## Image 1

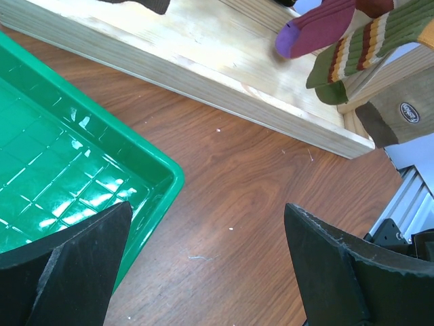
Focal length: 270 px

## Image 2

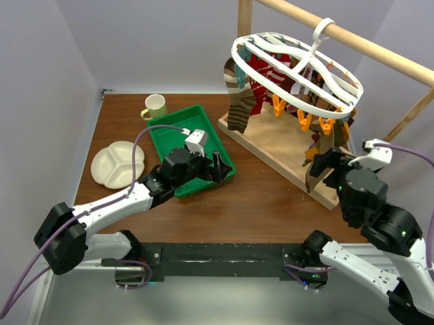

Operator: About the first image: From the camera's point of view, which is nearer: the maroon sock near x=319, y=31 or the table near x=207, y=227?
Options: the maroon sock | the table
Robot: the table
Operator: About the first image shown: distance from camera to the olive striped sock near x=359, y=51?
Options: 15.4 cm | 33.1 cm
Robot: 33.1 cm
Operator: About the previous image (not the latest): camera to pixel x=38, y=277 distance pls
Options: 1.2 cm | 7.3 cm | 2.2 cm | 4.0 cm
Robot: 7.3 cm
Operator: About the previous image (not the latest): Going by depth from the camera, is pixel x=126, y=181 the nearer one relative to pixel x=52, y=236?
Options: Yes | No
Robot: No
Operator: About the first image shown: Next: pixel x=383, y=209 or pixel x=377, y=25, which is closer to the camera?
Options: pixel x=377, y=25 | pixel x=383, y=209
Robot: pixel x=377, y=25
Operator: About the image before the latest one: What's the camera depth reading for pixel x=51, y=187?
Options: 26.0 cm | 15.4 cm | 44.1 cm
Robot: 26.0 cm
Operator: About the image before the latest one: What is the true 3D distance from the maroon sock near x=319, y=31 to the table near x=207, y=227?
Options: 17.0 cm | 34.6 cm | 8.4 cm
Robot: 34.6 cm
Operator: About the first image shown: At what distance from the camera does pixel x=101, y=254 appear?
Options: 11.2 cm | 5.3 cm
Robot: 11.2 cm
